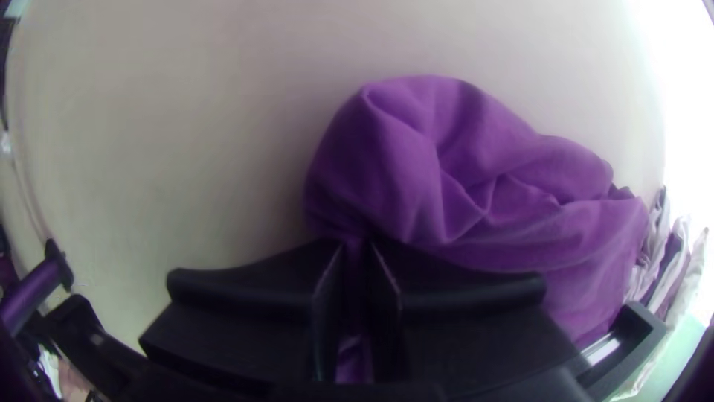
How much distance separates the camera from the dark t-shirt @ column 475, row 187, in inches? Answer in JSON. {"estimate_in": 3.7}
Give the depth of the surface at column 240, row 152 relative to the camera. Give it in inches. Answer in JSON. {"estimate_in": 3.4}
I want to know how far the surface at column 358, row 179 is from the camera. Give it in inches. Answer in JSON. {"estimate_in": 3.5}
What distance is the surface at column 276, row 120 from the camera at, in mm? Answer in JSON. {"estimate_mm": 84}
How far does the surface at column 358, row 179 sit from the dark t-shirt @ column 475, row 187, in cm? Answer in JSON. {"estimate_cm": 4.7}
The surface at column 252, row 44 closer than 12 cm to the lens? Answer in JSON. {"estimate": true}
